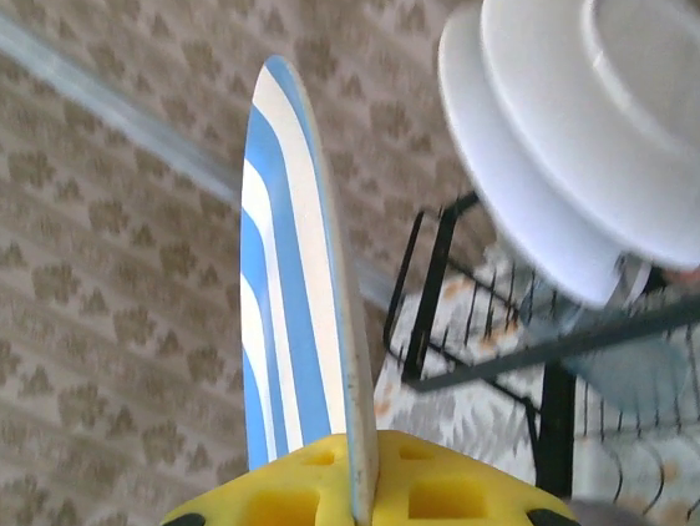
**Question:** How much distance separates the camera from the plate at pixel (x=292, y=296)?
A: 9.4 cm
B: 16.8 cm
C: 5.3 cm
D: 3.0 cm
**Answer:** B

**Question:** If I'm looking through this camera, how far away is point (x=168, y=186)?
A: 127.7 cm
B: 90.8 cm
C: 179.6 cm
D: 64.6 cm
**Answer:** B

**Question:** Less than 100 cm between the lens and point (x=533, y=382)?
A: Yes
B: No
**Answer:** A

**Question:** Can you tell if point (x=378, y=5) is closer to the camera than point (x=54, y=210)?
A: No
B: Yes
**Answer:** B

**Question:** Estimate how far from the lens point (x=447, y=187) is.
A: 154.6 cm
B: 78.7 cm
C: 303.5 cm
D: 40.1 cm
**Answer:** B

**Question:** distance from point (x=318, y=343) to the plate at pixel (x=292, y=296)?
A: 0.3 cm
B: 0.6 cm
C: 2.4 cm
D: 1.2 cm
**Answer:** C

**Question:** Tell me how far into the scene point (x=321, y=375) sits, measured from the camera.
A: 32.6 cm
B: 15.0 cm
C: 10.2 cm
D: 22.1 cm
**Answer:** B

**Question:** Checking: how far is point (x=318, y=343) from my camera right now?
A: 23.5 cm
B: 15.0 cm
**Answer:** B

